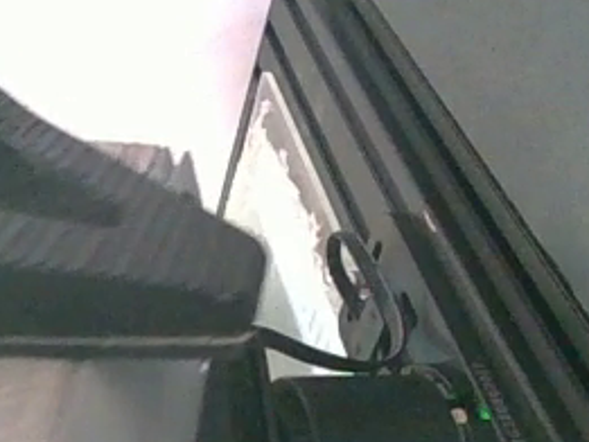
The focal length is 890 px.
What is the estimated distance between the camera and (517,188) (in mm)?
298

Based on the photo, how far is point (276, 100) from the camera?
0.506m

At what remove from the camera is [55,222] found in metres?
0.078

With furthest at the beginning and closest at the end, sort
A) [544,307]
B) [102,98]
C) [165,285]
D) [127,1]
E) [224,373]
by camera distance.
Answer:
[102,98], [127,1], [544,307], [224,373], [165,285]

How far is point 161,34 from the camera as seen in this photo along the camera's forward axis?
52.5cm

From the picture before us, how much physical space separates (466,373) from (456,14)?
0.132m

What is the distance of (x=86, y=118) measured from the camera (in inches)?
21.68

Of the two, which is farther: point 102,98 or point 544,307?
point 102,98

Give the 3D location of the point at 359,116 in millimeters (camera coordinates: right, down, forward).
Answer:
(28, -46, 400)

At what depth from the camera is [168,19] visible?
20.46 inches

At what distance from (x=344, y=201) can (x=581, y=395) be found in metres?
0.171

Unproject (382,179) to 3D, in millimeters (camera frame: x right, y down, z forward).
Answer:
(36, -17, 378)

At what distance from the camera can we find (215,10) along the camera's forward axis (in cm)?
52.4

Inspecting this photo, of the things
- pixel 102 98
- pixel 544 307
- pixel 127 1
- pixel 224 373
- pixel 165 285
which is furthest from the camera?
pixel 102 98

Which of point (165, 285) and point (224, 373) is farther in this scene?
point (224, 373)

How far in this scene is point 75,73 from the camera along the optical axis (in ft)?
1.730

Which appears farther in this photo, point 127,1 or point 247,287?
point 127,1

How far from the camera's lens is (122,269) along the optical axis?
0.076 m

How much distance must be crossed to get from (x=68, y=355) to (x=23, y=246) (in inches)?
0.40

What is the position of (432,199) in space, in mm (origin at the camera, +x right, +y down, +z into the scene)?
(50, -8, 341)

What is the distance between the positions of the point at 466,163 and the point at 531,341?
72 mm

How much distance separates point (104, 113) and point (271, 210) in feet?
0.433
